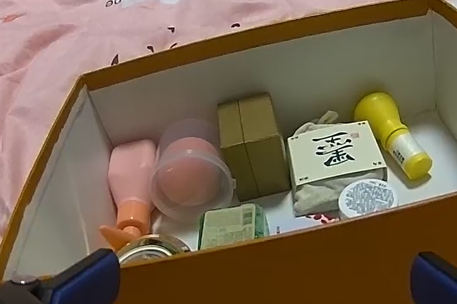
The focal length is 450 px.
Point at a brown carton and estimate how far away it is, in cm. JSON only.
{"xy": [250, 145], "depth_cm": 31.8}
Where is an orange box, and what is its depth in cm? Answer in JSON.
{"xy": [335, 284], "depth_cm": 18.5}
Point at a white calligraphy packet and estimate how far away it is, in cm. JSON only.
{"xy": [335, 157], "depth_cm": 32.6}
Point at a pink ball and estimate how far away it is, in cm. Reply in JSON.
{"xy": [190, 178], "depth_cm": 32.1}
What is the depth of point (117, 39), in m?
0.481
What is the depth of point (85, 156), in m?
0.316
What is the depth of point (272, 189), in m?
0.345
